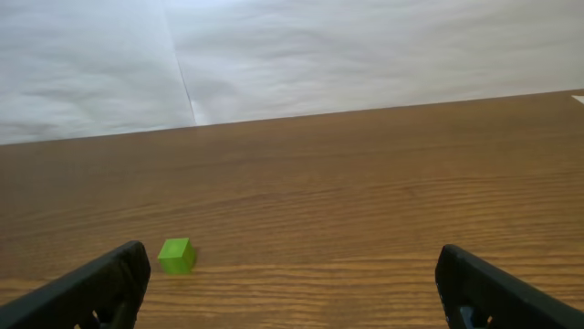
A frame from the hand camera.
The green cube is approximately 4cm in width.
